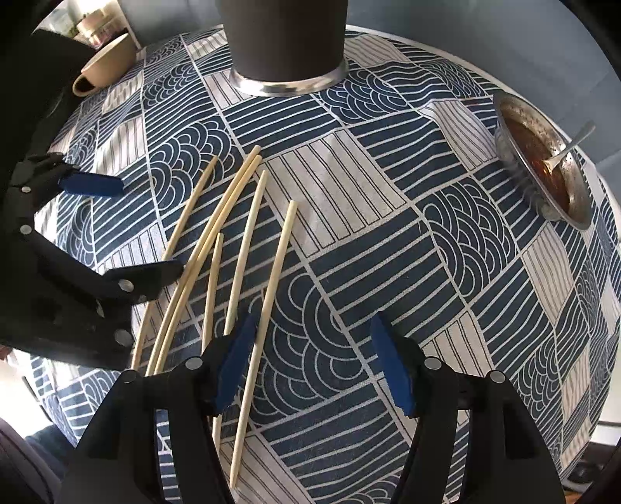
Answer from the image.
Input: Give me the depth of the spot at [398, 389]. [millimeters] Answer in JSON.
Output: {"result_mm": 77}
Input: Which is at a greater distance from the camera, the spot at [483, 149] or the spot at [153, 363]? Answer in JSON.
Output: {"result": "spot at [483, 149]"}
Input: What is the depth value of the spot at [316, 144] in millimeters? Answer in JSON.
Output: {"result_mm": 148}
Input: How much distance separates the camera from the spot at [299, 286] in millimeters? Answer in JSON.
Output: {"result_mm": 126}
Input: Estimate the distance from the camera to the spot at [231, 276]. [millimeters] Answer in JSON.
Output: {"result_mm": 128}
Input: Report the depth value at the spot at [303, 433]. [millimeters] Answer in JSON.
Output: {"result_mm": 106}
